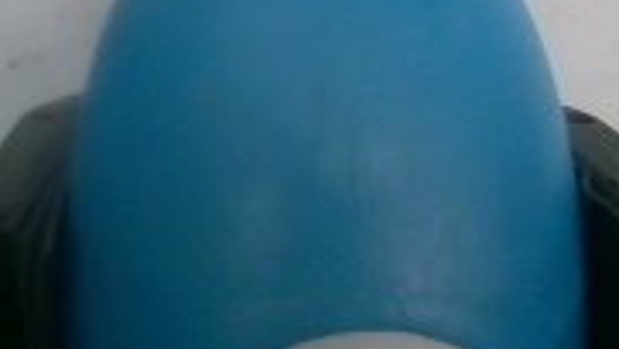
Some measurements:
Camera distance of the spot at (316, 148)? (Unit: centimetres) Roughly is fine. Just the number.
8
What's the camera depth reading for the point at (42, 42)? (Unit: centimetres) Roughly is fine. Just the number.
21
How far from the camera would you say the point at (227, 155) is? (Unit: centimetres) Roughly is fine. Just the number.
8
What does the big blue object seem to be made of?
It looks like smooth plastic.
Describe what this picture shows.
A close, slightly blurry view shows a smooth, rounded blue object with a pale curved patch at the bottom edge, between two dark gripper fingers against a whitish background.
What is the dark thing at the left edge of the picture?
It appears to be one of the gripper's fingers.
